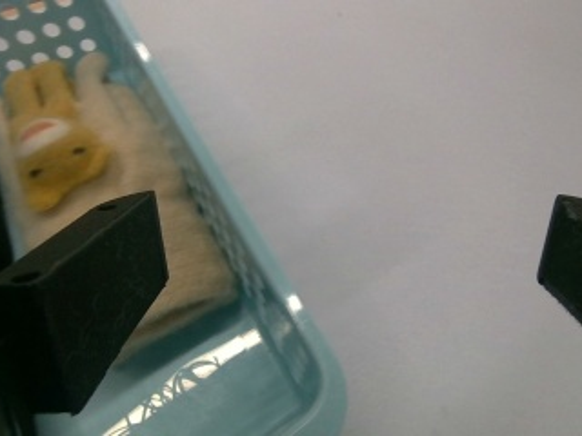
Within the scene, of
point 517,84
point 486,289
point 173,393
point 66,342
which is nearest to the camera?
point 66,342

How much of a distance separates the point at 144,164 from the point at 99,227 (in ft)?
0.414

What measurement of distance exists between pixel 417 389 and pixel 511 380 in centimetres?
4.9

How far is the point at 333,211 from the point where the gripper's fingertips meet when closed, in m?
0.131

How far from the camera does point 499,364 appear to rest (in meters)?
0.192

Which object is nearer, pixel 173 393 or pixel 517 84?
pixel 173 393

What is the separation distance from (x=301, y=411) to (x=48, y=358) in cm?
13.5

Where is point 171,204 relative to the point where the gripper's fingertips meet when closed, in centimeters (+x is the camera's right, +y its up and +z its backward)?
(-7.0, 0.2, -8.5)

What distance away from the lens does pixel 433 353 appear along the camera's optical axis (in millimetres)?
195

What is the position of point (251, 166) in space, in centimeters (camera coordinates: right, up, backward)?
(-2.4, 3.3, -25.4)

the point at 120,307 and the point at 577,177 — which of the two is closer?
the point at 120,307

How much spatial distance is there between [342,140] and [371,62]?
0.279 ft

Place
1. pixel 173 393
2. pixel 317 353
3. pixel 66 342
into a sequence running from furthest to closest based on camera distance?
pixel 173 393, pixel 317 353, pixel 66 342

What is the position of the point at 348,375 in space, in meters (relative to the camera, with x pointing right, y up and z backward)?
(0.028, -0.077, -0.192)

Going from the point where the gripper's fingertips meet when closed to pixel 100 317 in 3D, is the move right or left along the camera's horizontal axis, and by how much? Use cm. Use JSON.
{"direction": "left", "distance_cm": 4.9}

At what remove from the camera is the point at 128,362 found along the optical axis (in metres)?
0.192

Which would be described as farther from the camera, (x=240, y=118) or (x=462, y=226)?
(x=240, y=118)

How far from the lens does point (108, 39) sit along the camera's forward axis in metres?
0.278

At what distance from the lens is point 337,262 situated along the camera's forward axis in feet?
0.724

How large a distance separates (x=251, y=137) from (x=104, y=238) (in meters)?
0.198

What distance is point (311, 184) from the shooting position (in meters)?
0.247

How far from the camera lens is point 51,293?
0.064 meters

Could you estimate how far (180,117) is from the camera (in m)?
0.163

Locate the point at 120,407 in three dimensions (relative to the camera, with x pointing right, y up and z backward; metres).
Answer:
(-0.075, -0.085, -0.183)

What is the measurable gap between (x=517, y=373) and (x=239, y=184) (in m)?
0.186

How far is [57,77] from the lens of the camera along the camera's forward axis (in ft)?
0.808

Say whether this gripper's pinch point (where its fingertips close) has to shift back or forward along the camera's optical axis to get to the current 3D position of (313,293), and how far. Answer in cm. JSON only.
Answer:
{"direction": "forward", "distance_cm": 10.5}
